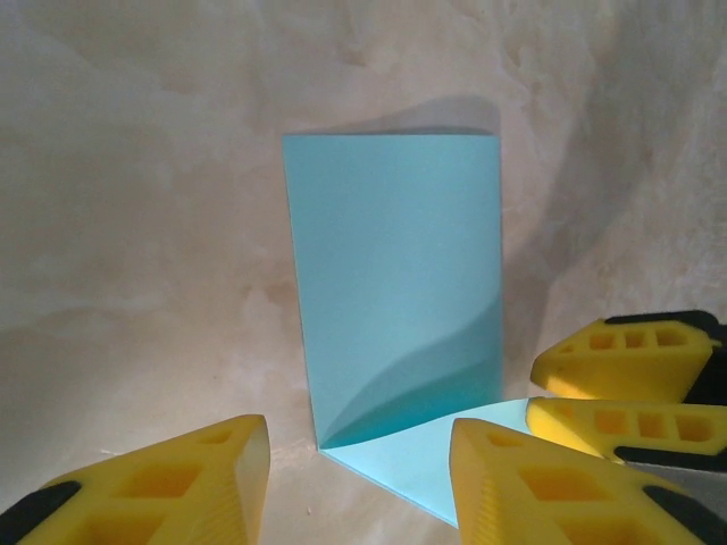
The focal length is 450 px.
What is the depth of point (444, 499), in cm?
18.2
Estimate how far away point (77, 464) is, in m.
0.10
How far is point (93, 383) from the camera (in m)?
0.10
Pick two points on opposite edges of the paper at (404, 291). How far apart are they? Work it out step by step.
Physical span ≈ 14.8 cm
Edges: (389, 134), (427, 509)
Span in the image = √((427 − 389)² + (509 − 134)²) = 377 px
